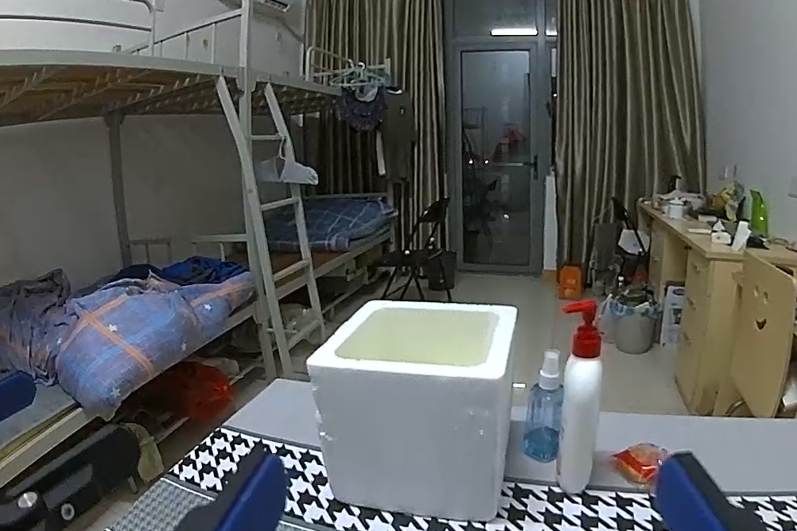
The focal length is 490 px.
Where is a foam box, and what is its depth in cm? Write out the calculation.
Position in the image: (414, 382)
Opposite edges: (316, 403), (510, 414)
Span in the image = √((510 − 316)² + (414 − 403)²) = 194 px
Real span ≈ 17.2 cm
Distance from the camera = focal length × real span ÷ span in the image = 490 × 17.2 ÷ 194 = 43.4 cm
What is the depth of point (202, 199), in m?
2.835
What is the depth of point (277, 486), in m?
0.105
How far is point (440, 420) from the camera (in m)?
0.405
